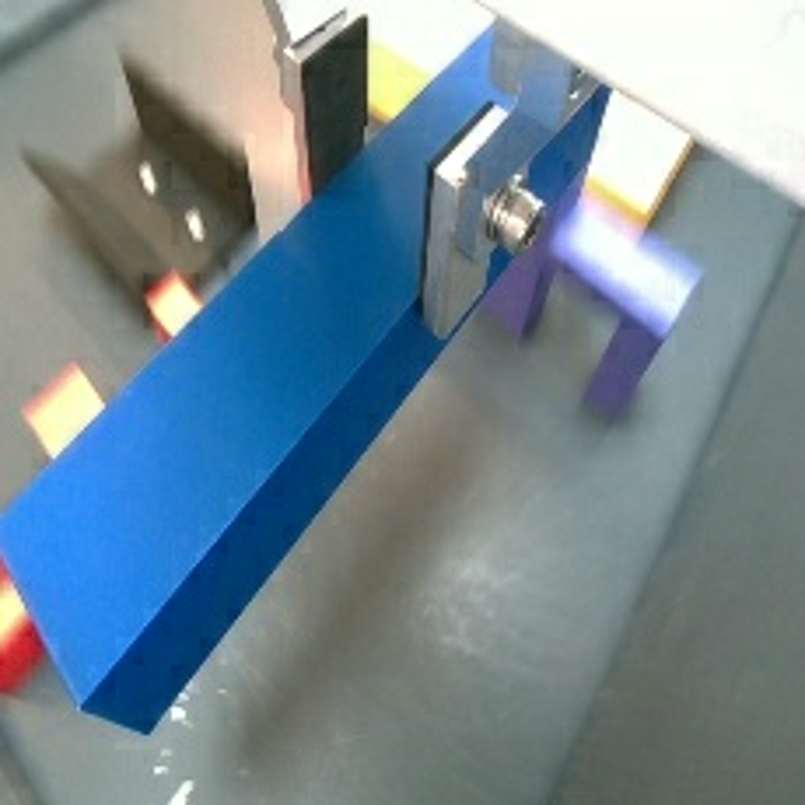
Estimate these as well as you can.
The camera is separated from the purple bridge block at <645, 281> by 0.257 meters.
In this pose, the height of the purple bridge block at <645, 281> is 0.067 meters.
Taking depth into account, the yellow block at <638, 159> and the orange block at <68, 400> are 0.325 meters apart.
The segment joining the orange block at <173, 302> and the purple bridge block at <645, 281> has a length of 0.241 meters.
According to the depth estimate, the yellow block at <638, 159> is 0.310 meters from the camera.
